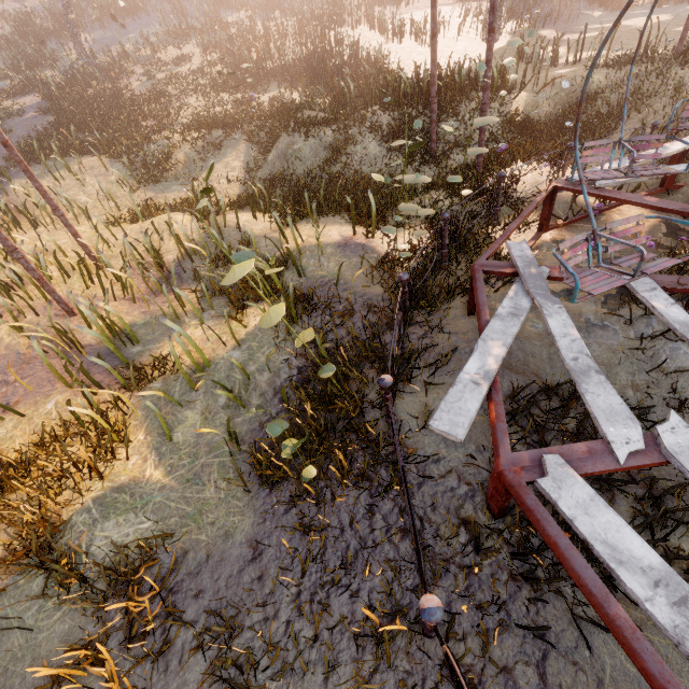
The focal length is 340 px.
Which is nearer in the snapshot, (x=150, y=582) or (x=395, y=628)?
(x=395, y=628)

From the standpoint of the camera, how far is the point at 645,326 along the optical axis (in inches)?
187

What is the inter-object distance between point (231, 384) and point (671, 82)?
545 inches

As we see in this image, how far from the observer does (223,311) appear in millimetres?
6336

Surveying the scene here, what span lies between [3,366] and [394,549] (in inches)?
302

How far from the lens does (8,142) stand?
22.5 ft

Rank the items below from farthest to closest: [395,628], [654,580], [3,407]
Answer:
[3,407] > [395,628] > [654,580]

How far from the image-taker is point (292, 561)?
3.38 m

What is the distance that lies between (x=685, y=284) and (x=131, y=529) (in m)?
7.03

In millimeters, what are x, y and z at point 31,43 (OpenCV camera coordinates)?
(-21617, -20799, 23812)

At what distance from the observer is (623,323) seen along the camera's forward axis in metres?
4.77

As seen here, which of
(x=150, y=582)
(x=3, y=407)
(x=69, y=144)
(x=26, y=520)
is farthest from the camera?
(x=69, y=144)

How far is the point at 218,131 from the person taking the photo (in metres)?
13.7

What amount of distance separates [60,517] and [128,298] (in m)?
5.13

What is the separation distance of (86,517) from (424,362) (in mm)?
4702

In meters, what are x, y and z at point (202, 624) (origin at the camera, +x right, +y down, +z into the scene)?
(-1.27, 2.52, 3.09)

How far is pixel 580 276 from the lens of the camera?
11.6 feet

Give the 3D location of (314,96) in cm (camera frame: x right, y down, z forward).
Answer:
(-142, -1194, 1658)

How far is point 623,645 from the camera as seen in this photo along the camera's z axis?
207 cm

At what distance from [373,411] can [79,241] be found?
8.42 m

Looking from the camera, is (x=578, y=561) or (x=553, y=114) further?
(x=553, y=114)

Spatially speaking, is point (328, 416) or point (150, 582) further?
point (328, 416)

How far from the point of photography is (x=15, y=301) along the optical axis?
7.00 metres
